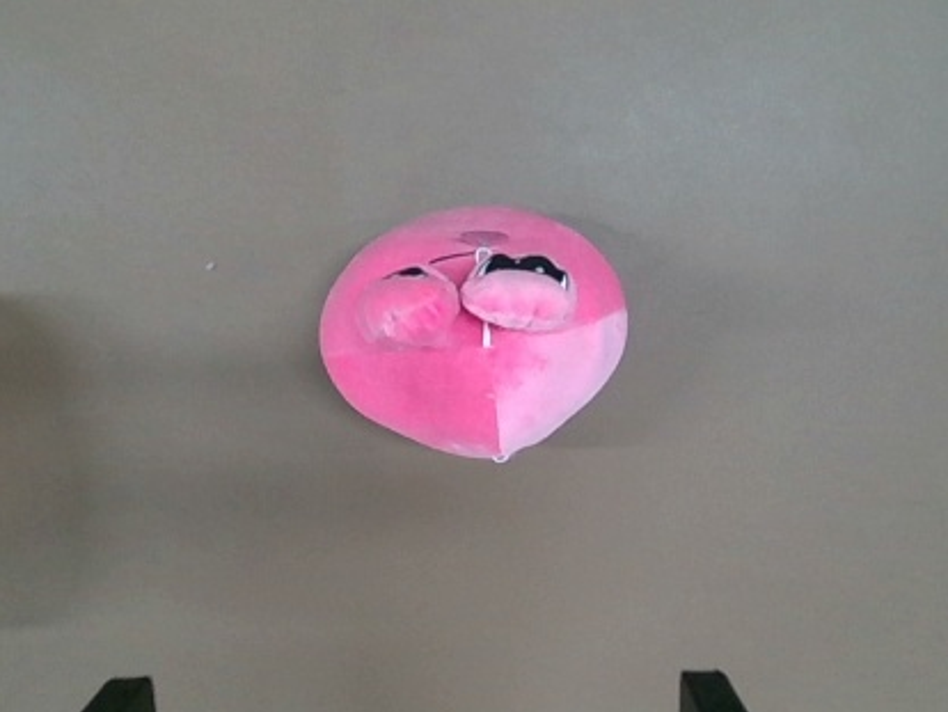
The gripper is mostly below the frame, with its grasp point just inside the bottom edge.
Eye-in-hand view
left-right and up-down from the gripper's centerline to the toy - 1 cm right, 4 cm up
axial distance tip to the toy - 31 cm
